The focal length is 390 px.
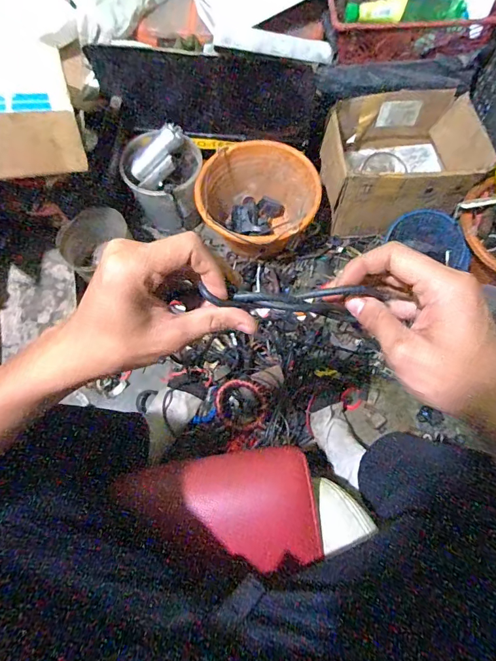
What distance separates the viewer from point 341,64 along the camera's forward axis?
82.6cm

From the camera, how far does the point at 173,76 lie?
0.778 m

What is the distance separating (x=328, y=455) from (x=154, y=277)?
0.596 m

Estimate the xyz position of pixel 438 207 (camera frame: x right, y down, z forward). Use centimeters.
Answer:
(41.0, -26.6, 83.4)

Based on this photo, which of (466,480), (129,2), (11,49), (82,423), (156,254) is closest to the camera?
(156,254)

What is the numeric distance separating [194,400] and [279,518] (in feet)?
0.943

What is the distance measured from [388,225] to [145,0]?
0.686 m

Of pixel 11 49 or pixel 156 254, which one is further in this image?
pixel 11 49

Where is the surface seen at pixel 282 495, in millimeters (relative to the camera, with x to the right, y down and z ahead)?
(50, 242, 566)

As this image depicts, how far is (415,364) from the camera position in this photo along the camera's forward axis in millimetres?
234

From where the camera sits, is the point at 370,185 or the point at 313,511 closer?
the point at 313,511

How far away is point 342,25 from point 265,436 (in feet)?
2.655

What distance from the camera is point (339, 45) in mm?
804

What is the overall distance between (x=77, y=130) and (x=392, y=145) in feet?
2.276

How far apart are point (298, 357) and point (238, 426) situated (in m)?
0.185

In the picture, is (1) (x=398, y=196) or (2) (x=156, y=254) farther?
(1) (x=398, y=196)

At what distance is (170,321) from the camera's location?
239 millimetres

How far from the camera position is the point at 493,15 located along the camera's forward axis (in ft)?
2.488

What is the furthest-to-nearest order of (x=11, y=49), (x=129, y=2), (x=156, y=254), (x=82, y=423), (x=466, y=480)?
1. (x=129, y=2)
2. (x=11, y=49)
3. (x=82, y=423)
4. (x=466, y=480)
5. (x=156, y=254)

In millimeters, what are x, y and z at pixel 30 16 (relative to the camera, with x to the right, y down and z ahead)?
(-426, -616, 756)

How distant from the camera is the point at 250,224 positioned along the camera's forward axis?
902 millimetres

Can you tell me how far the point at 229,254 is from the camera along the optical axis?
0.935 metres

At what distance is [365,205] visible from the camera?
834mm
